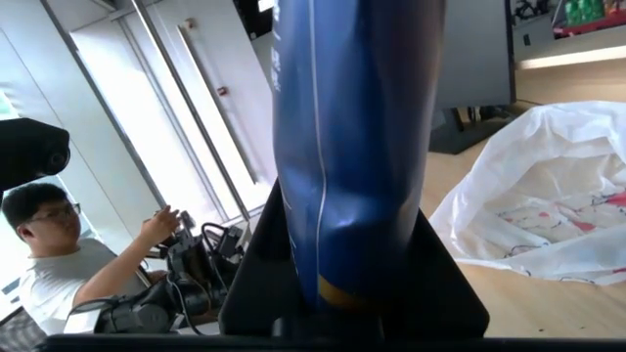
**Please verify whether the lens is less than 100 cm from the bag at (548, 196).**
yes

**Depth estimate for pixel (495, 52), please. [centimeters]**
68.1 cm from the camera.

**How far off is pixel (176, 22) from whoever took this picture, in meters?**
Looks like 3.072 m.

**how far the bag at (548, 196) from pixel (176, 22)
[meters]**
Roughly 3.422 m in a straight line.

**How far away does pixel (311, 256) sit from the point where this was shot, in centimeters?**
Pixel (311, 256) sits about 6.3 cm away.

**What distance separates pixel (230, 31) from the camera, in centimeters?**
That's 320.9 cm.

